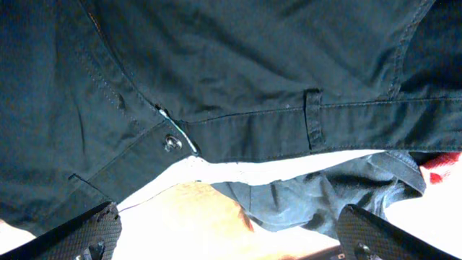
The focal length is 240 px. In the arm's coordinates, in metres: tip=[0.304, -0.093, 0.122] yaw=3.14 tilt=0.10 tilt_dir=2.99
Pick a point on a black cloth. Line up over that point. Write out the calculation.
Black cloth: at (284, 79)
Spot straight below the gripper: (215, 109)
Error right in the image ≈ 0.059 m
Error up in the image ≈ 0.026 m
Image right, in the arm's axes = (cos(yaw), sin(yaw)) = (cos(3.14), sin(3.14)) = (-1.000, 0.002)
Image up, in the arm's axes = (-sin(yaw), cos(yaw)) = (-0.002, -1.000)
Move = error right * image right + error up * image up = 0.059 * (-1.000, 0.002) + 0.026 * (-0.002, -1.000) = (-0.059, -0.026) m
Target = tip + move = (0.304, -0.093) + (-0.059, -0.026) = (0.245, -0.119) m
Length of the move = sqrt((-0.059)^2 + (-0.026)^2) = 0.064 m
Lined up to begin with (within 0.02 m)? 0.064 >= 0.02, so no
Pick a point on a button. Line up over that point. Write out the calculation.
Button: at (174, 144)
Spot straight below the gripper: (215, 109)
Error right in the image ≈ -0.038 m
Error up in the image ≈ -0.031 m
Image right, in the arm's axes = (cos(yaw), sin(yaw)) = (cos(3.14), sin(3.14)) = (-1.000, 0.002)
Image up, in the arm's axes = (-sin(yaw), cos(yaw)) = (-0.002, -1.000)
Move = error right * image right + error up * image up = -0.038 * (-1.000, 0.002) + (-0.031) * (-0.002, -1.000) = (0.038, 0.031) m
Target = tip + move = (0.304, -0.093) + (0.038, 0.031) = (0.342, -0.062) m
Length of the move = sqrt(0.038^2 + 0.031^2) = 0.049 m
Lined up to begin with (within 0.02 m)? 0.049 >= 0.02, so no
